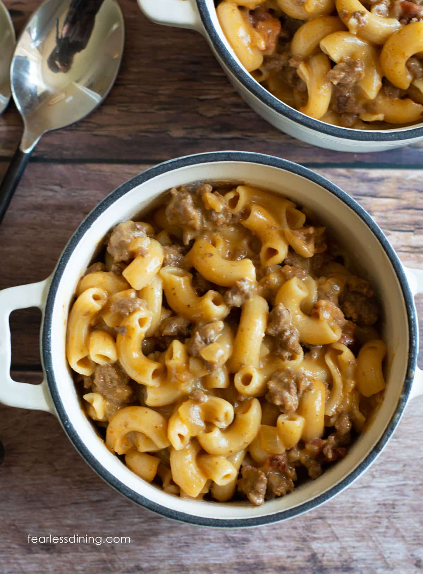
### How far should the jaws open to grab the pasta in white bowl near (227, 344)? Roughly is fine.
0.11m

